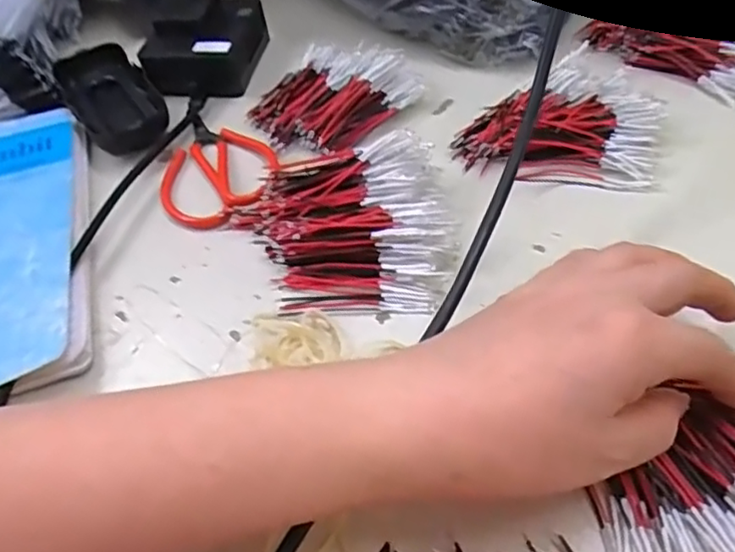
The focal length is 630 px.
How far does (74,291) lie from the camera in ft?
1.108

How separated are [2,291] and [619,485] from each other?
0.318 meters

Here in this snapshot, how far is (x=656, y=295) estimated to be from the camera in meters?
0.231

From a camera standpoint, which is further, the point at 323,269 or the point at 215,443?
the point at 323,269

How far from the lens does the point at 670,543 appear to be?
0.238 m

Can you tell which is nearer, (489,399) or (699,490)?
(489,399)

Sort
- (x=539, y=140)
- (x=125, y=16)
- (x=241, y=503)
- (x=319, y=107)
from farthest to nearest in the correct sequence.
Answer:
(x=125, y=16), (x=319, y=107), (x=539, y=140), (x=241, y=503)

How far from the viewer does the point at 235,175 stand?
398mm

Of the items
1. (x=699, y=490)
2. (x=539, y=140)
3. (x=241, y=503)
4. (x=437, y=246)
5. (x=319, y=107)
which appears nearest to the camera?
(x=241, y=503)

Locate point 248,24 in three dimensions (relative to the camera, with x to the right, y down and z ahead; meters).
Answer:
(-0.086, -0.182, 0.455)

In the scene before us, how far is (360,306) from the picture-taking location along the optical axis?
32.5 cm

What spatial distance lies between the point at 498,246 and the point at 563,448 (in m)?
0.152

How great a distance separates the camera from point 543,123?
1.201 ft

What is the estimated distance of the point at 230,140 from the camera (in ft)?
1.380

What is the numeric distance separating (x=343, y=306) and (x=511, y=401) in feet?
0.461

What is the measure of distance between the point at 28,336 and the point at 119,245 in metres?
0.079

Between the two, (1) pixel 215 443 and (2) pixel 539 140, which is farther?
(2) pixel 539 140

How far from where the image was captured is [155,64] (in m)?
0.436

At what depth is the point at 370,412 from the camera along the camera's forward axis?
200 millimetres

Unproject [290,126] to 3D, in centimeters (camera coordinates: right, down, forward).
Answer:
(-5.0, -9.7, 40.9)

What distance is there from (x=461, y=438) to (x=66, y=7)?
494 mm

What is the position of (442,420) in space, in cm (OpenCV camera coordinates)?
(2.4, 4.6, 19.9)

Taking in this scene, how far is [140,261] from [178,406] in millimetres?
182
